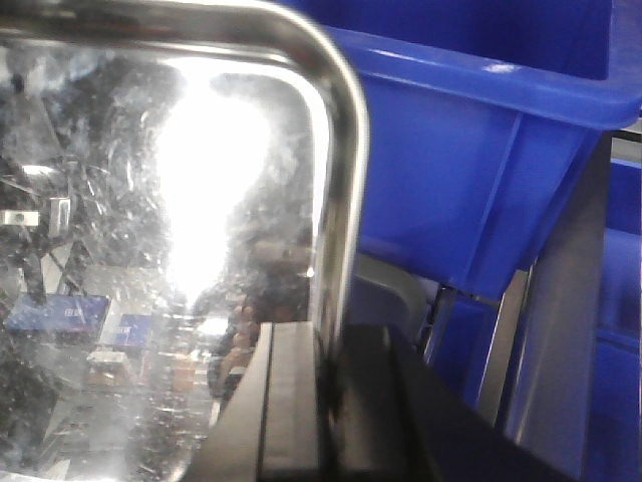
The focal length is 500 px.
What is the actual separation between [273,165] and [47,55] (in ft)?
0.239

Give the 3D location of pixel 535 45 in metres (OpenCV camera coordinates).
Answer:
(0.235, -0.196, 0.556)

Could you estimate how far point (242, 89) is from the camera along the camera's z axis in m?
0.140

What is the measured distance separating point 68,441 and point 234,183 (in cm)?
10.0

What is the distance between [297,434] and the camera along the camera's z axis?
8.1 cm

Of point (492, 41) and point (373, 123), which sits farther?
point (492, 41)

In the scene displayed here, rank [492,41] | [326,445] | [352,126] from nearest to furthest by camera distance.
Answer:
[326,445]
[352,126]
[492,41]

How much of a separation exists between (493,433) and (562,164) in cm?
21.6

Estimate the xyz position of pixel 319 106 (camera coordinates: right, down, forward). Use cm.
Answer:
(0.0, -3.2, 13.8)

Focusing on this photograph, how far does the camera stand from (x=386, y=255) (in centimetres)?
36.2

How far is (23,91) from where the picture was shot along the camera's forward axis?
0.496 ft

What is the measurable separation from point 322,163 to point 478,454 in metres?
0.088

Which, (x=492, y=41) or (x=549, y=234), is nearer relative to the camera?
(x=549, y=234)

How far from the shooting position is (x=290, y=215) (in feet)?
0.472

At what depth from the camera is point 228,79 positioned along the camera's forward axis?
14.0cm

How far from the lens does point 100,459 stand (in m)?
0.159

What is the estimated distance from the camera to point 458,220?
0.316m

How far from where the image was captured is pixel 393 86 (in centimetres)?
25.1

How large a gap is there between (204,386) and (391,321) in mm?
216

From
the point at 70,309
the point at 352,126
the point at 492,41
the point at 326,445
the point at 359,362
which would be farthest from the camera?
the point at 492,41

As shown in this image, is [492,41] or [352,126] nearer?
[352,126]

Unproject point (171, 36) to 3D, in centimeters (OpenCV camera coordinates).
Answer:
(-4.0, -5.1, 13.8)

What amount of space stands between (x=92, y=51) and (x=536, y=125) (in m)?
0.195
